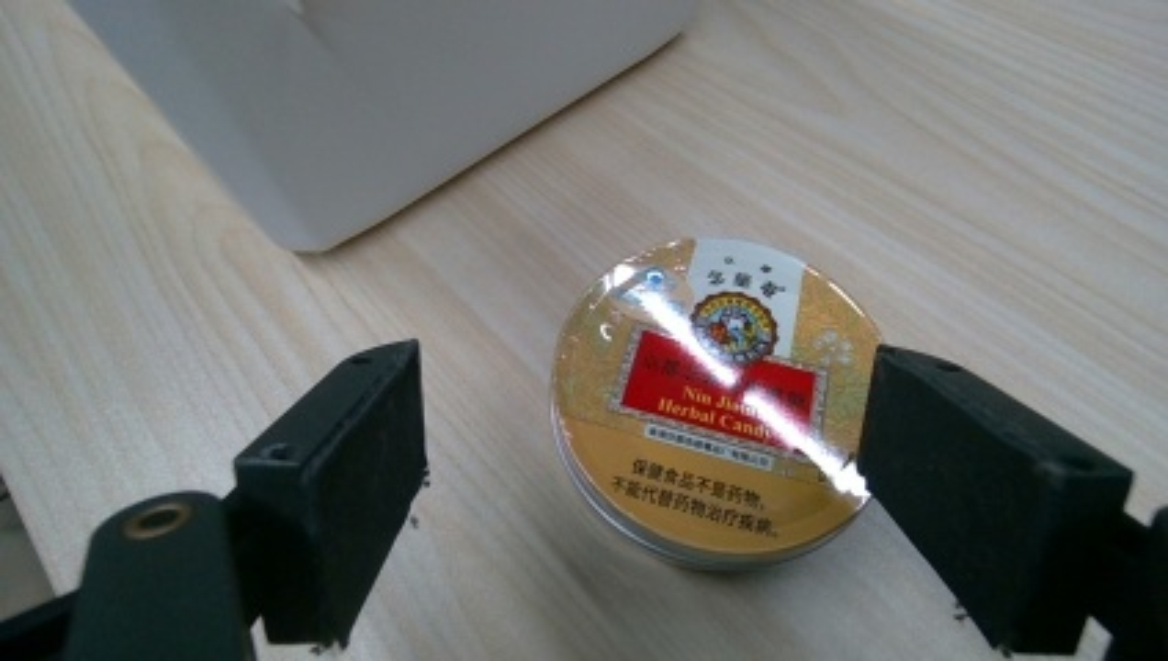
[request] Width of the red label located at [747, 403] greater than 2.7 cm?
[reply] no
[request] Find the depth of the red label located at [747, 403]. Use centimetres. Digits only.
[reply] 11.9
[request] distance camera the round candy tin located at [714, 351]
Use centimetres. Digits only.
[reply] 12.5
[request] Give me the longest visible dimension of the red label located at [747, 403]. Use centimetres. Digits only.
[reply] 3.8
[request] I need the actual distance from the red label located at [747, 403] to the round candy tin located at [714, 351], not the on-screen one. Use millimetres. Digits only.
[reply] 13
